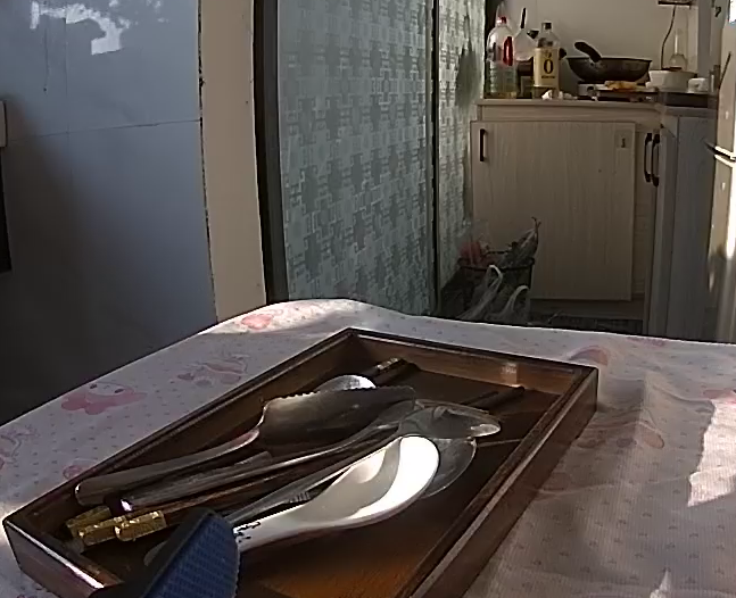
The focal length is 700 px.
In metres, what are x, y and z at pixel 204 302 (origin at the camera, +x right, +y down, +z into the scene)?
(-0.215, 0.005, 0.895)

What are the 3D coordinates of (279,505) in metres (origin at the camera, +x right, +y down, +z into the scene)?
(-0.041, 0.090, 0.297)

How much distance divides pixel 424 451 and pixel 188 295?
2.147 ft

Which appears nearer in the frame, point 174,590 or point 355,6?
point 174,590

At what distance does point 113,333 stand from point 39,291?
0.541 ft

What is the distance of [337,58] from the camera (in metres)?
1.29

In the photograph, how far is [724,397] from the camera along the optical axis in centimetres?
40.6

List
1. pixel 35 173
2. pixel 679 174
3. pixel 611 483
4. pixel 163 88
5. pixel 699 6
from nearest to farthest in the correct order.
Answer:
pixel 611 483 → pixel 163 88 → pixel 35 173 → pixel 679 174 → pixel 699 6

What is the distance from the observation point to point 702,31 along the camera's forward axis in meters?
1.92

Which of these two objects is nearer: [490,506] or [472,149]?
[490,506]

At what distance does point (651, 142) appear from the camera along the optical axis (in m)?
1.80

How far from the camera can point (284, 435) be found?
0.34 m

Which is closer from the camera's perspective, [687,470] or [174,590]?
[174,590]

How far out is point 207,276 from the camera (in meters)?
0.88

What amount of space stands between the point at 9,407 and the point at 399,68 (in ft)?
3.74

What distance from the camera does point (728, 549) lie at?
0.26m

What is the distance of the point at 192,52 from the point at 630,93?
1.71m

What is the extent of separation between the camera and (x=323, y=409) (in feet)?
1.14

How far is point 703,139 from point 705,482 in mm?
1027

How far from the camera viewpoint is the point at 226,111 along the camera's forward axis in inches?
34.60

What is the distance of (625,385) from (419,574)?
0.24 meters

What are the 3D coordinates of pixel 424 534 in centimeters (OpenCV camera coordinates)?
(2.2, 10.0, 28.5)

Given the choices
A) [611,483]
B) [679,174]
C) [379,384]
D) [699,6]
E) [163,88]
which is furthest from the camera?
[699,6]
